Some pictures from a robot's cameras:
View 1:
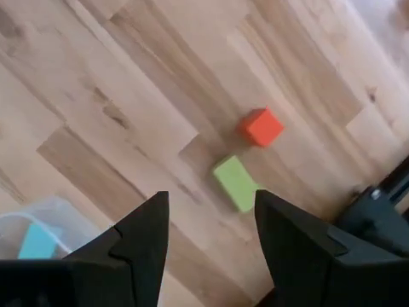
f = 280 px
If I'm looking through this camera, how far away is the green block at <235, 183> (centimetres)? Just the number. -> 29.9
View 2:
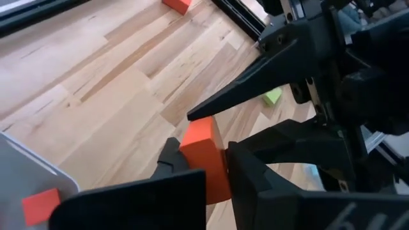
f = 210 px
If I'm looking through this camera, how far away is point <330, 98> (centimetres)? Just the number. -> 13.5
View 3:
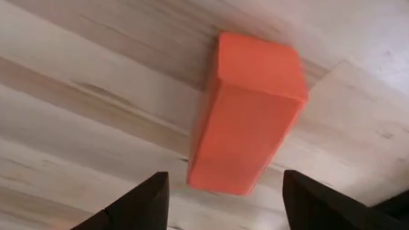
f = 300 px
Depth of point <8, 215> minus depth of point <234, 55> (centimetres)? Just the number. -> 13.7
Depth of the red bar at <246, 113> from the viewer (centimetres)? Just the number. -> 9.6
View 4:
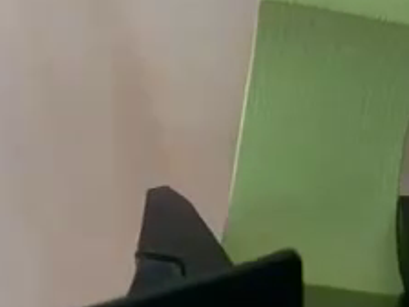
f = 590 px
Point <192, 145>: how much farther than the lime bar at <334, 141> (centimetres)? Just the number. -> 3.7
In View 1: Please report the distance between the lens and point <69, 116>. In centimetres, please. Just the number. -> 26.9
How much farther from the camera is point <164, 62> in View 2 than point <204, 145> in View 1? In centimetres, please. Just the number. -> 11.4
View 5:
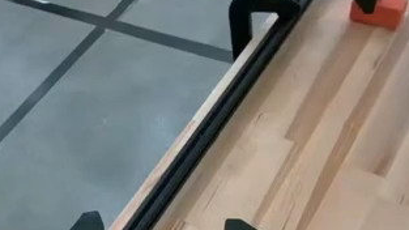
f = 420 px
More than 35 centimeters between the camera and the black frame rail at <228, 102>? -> Yes
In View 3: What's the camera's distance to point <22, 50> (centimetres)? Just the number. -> 12.1
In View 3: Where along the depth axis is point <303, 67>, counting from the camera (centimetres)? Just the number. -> 11.8
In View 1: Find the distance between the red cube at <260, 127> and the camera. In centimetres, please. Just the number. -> 28.1
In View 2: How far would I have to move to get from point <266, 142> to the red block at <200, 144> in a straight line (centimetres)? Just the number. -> 6.7
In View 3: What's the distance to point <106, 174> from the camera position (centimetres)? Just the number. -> 18.3
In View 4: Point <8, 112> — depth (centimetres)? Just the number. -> 13.5
